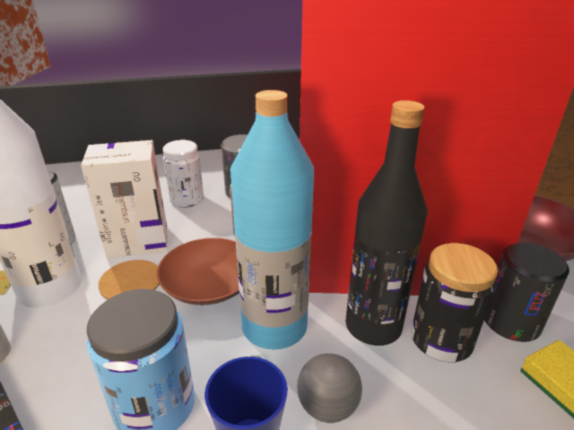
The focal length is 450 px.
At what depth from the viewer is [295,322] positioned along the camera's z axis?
1.798ft

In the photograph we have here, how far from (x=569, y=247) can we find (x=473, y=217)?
0.270m

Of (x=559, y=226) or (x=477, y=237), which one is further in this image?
(x=559, y=226)

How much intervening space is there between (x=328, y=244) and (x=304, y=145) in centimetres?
14.7

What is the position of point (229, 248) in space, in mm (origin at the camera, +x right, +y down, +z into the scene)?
(-90, 53, 699)

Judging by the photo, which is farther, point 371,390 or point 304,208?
point 371,390

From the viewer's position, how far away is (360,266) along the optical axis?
52.0cm

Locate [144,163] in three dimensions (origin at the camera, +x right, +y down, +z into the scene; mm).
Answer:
(-203, -74, 640)

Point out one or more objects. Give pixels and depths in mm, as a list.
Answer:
- jar (453, 301): 490 mm
- coaster (128, 278): 667 mm
- ball (329, 388): 444 mm

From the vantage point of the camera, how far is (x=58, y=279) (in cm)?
61.6

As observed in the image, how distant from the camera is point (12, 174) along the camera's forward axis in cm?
51.9

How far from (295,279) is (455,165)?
0.232 m

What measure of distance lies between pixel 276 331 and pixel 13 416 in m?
0.290

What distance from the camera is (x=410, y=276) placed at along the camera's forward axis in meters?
0.517

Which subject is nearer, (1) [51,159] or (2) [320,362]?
(2) [320,362]

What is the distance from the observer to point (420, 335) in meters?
0.548

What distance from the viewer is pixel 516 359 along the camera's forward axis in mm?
551

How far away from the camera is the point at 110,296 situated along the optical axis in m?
0.635
